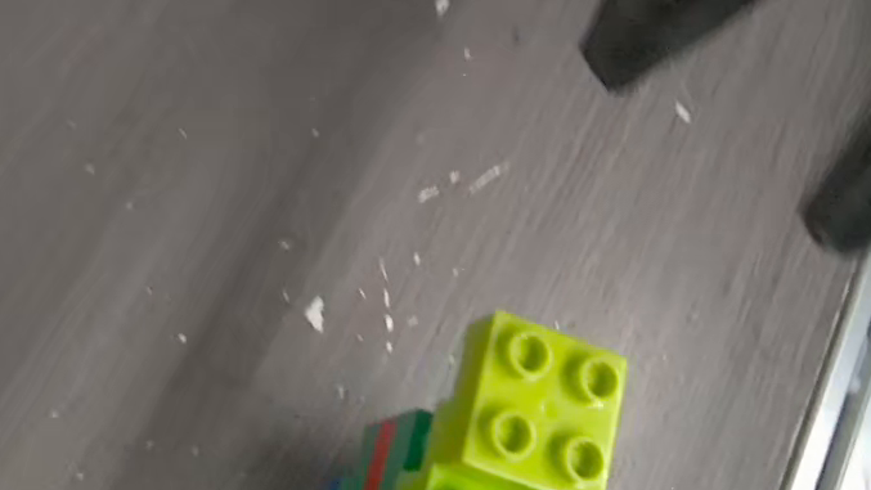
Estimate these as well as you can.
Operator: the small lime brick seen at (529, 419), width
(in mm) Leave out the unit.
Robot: 34
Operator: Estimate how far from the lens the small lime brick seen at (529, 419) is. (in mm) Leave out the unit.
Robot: 172
